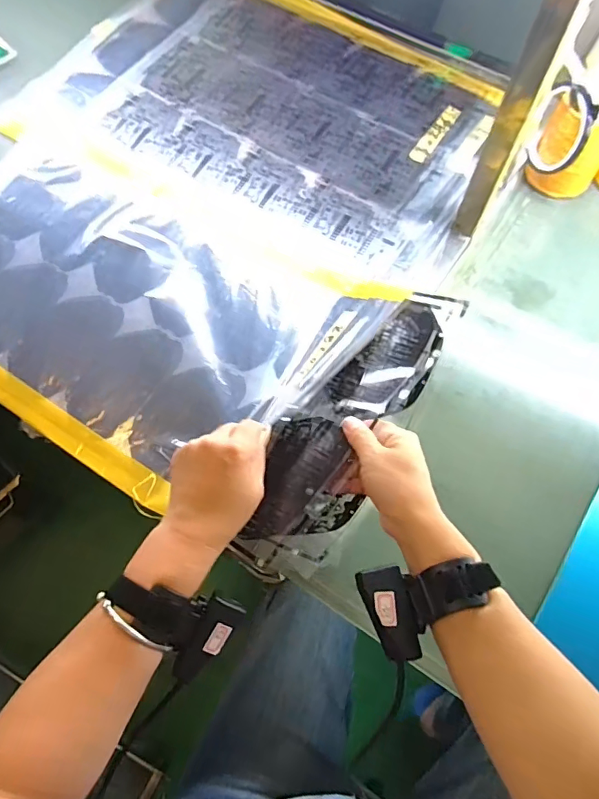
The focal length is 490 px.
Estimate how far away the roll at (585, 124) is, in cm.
58.3
